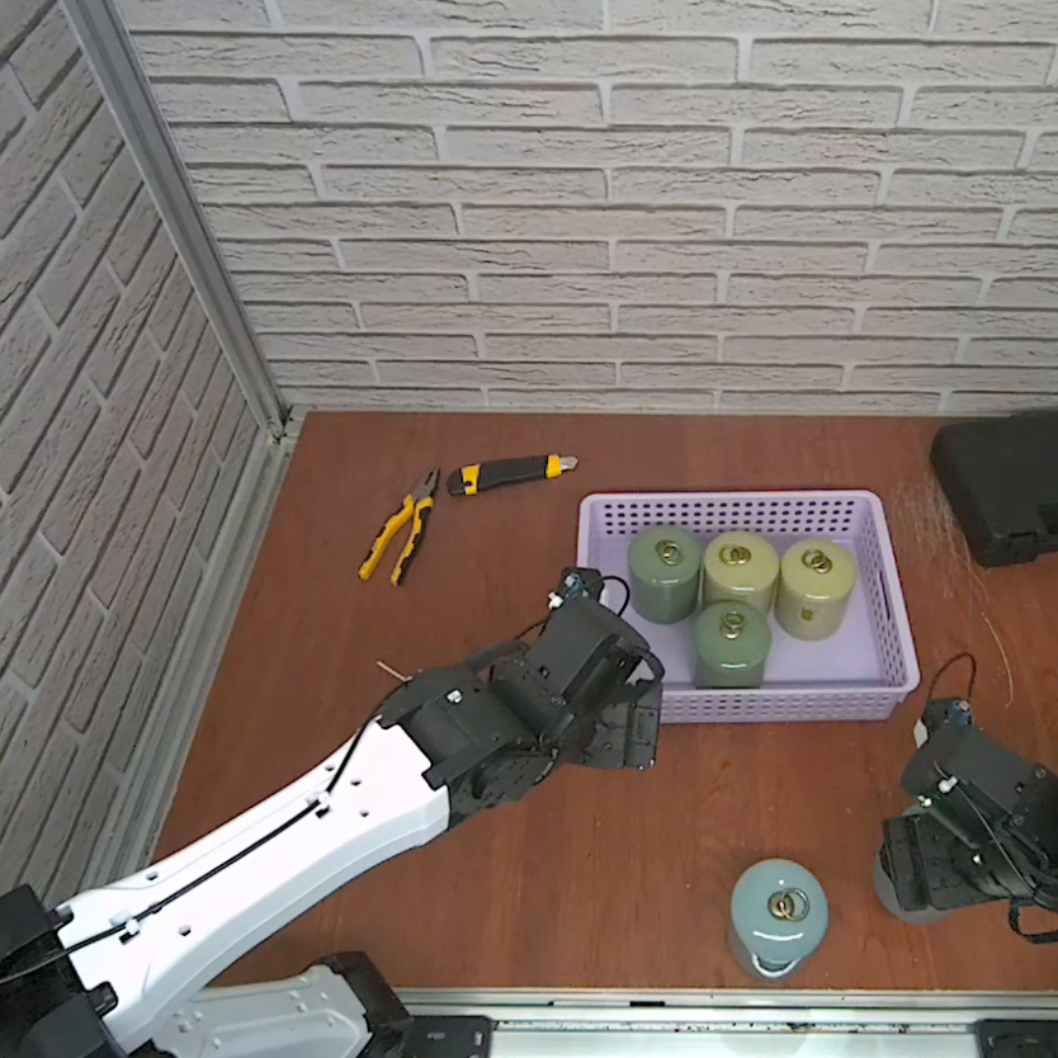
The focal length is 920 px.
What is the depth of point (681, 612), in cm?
101.5
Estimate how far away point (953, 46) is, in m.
0.889
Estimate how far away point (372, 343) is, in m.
1.179
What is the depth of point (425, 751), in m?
0.512
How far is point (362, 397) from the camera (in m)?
1.254
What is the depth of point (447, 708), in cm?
53.5
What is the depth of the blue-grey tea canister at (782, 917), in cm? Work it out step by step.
Endpoints: (732, 917), (831, 917)
Actual size ≈ 8.1 cm
Size in pixels = 831 − 732 = 99 px
Distance from the camera = focal length × actual size / size in pixels = 920 × 8.1 / 99 = 75.3 cm
